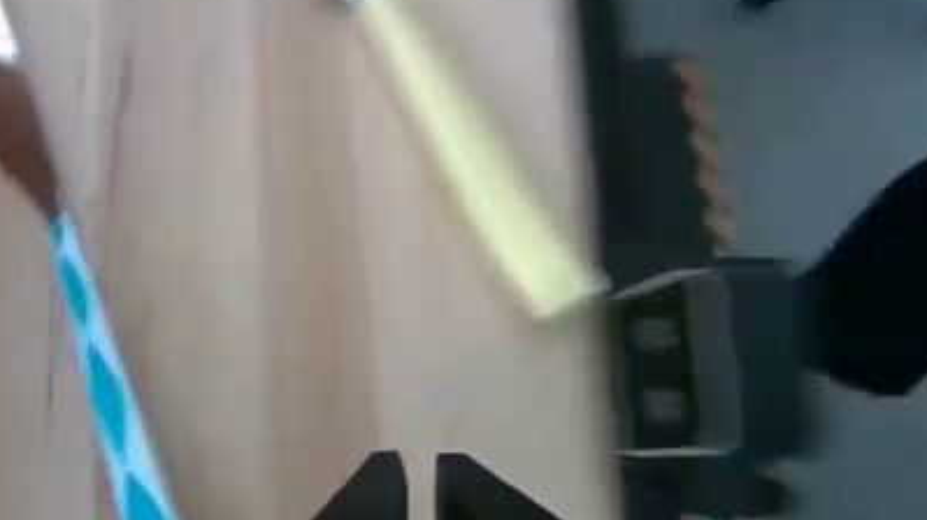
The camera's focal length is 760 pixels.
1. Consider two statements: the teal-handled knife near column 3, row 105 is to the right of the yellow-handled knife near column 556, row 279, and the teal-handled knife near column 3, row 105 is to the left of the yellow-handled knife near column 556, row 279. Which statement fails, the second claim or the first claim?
the first claim
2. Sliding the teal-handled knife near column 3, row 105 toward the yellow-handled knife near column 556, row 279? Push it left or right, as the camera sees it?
right
